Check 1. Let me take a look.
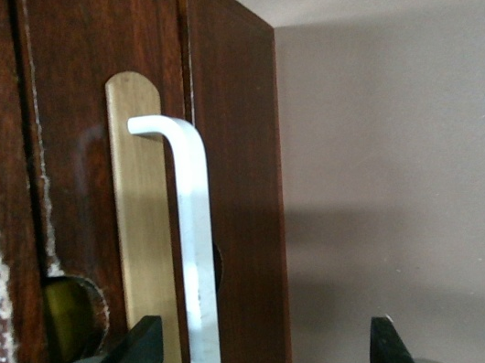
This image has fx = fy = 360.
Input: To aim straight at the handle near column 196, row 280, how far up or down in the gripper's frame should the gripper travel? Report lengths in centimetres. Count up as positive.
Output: 3.2
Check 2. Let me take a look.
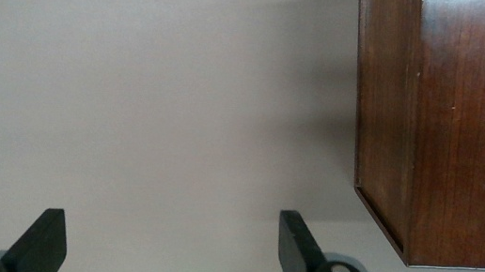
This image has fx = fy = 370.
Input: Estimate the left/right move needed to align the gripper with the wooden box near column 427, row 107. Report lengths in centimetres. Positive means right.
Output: 26.1
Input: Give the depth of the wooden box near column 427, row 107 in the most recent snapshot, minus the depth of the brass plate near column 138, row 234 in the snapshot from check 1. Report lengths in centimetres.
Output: 24.5
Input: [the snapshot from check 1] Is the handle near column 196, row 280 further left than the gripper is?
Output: yes
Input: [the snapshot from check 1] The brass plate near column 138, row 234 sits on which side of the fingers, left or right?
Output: left
